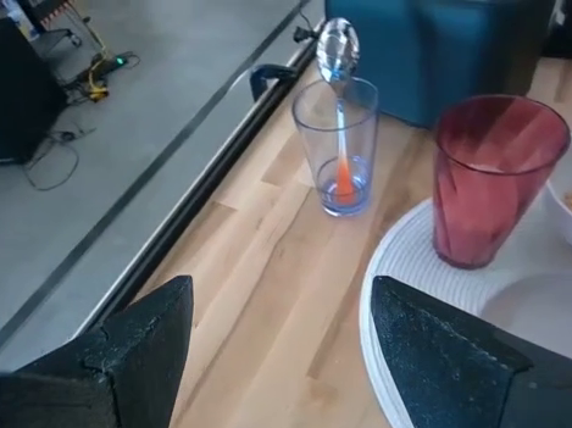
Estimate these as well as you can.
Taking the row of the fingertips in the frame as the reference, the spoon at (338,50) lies above it.
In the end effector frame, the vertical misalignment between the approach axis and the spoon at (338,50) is 0.08 metres up.
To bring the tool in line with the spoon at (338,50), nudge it right.
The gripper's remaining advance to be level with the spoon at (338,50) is 0.35 metres.
